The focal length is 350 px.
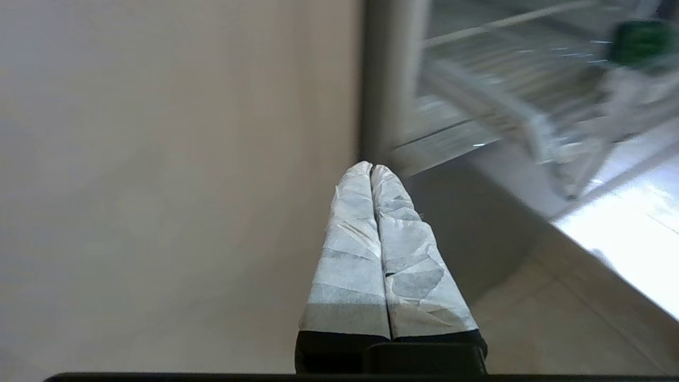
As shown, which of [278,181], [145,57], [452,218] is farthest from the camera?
[452,218]

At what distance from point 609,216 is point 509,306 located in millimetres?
656

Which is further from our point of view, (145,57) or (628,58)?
(628,58)

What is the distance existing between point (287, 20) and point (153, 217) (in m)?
0.28

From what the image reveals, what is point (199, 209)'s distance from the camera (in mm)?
447

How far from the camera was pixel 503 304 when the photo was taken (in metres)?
1.17

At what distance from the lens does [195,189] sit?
0.42 meters

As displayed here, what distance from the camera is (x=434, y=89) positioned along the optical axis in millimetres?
497

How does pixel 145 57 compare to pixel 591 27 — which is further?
pixel 591 27

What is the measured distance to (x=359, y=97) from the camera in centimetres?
46.0

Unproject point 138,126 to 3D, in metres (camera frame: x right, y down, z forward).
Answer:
(-0.197, -0.064, 0.338)

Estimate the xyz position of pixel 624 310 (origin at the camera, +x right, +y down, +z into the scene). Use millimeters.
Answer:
(948, 397, 1134)

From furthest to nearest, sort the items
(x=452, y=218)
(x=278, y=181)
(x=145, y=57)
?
1. (x=452, y=218)
2. (x=278, y=181)
3. (x=145, y=57)

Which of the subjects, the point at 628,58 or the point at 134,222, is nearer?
the point at 134,222

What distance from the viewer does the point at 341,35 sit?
0.38 meters

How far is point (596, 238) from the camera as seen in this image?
1339mm

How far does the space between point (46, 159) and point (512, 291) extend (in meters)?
1.30

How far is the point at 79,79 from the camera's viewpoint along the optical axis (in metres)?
0.29

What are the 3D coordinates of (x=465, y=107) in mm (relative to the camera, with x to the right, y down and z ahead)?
(168, -112, 458)

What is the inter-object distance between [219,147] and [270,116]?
0.07 m

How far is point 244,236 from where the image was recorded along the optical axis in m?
0.53

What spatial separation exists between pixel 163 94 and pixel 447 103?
35.7cm

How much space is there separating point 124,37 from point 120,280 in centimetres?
32.6
